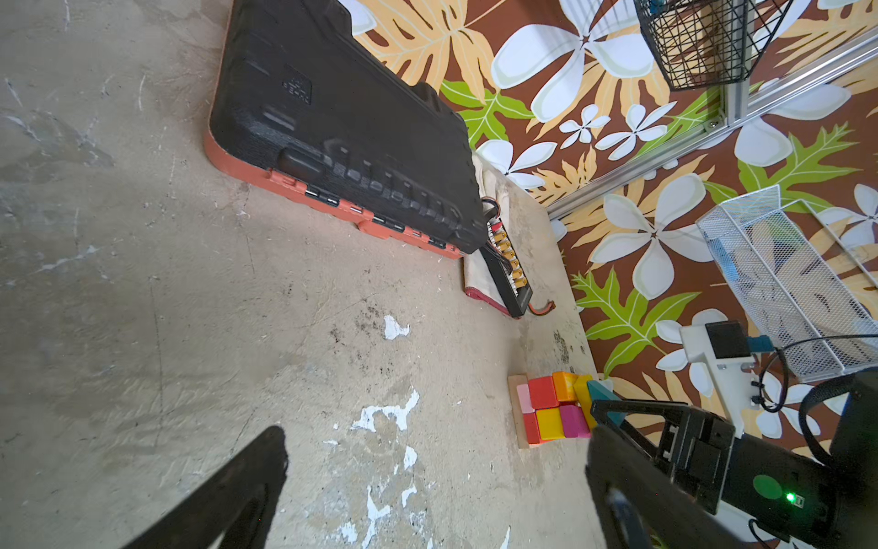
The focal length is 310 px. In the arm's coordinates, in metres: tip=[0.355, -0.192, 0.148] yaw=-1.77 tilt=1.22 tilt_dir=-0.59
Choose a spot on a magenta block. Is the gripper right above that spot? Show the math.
Magenta block: at (574, 424)
Where the gripper would land: (257, 471)
Gap right in the image ≈ 0.274 m
Gap up in the image ≈ 0.043 m
Image right, in the arm's axes = (cos(yaw), sin(yaw)) = (cos(-1.77), sin(-1.77)) = (-0.198, -0.980)
Image up, in the arm's axes = (-sin(yaw), cos(yaw)) = (0.980, -0.198)
Move = gap right * image right + gap up * image up = 0.274 * (-0.198, -0.980) + 0.043 * (0.980, -0.198) = (-0.012, -0.277) m
New position = tip + move = (0.355, -0.192) + (-0.012, -0.277) = (0.343, -0.469) m
Distance to move = sqrt((-0.012)^2 + (-0.277)^2) = 0.277 m
Lined up (within 0.02 m)? 0.277 >= 0.02, so no
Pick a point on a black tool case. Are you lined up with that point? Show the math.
Black tool case: at (315, 115)
Where the gripper would land: (257, 471)
Gap right in the image ≈ -0.046 m, after correcting for the viewing angle (in raw pixels, the point is right of the landing spot)
Gap up in the image ≈ 0.196 m
Image right, in the arm's axes = (cos(yaw), sin(yaw)) = (cos(-1.77), sin(-1.77)) = (-0.198, -0.980)
Image up, in the arm's axes = (-sin(yaw), cos(yaw)) = (0.980, -0.198)
Move = gap right * image right + gap up * image up = -0.046 * (-0.198, -0.980) + 0.196 * (0.980, -0.198) = (0.201, 0.006) m
New position = tip + move = (0.355, -0.192) + (0.201, 0.006) = (0.556, -0.186) m
Distance to move = sqrt(0.201^2 + 0.006^2) = 0.201 m
Lined up (within 0.02 m)? 0.201 >= 0.02, so no
